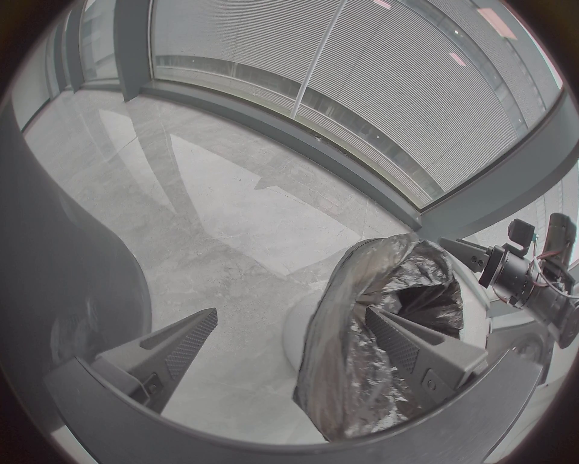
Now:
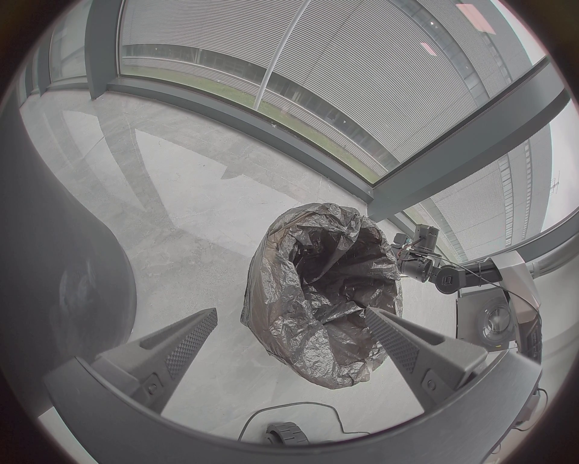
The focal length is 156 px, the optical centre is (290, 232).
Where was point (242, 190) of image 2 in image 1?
[282, 212]
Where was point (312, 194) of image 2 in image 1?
[359, 219]
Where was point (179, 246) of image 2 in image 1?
[205, 274]
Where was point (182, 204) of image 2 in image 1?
[213, 223]
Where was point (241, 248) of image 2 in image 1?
[277, 281]
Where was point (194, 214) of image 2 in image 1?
[225, 237]
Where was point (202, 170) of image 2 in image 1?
[237, 185]
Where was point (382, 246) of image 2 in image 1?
[454, 304]
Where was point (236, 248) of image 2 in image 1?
[272, 282]
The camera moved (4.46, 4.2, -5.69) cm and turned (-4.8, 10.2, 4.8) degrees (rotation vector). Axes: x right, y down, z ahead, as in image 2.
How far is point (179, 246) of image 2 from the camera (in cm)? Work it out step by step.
Match in image 1: (205, 274)
Lens distortion: too large to triangulate
Estimated depth: about 30.4 cm
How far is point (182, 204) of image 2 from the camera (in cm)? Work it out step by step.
Match in image 1: (213, 223)
Lens distortion: too large to triangulate
Estimated depth: about 33.3 cm
